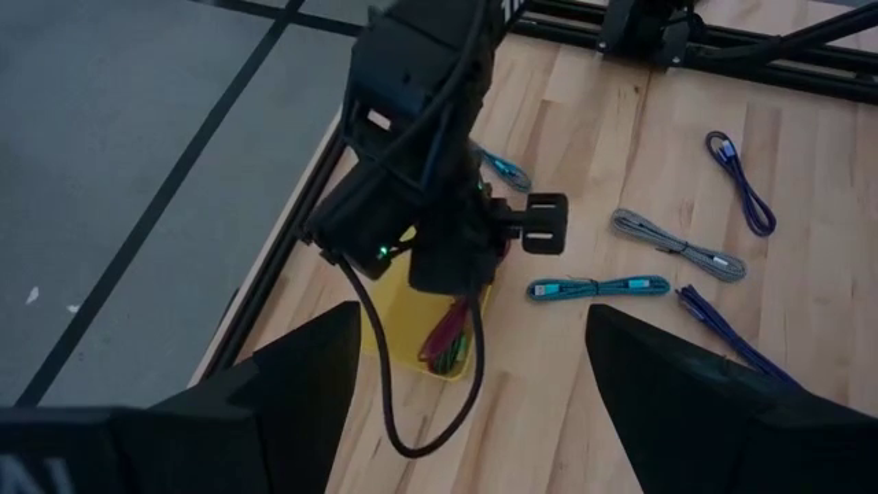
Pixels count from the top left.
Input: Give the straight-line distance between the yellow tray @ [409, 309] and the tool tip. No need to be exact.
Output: Approximately 445 millimeters
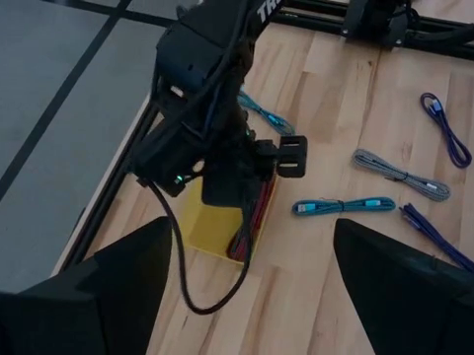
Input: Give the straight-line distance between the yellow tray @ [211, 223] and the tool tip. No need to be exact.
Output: Approximately 444 millimeters
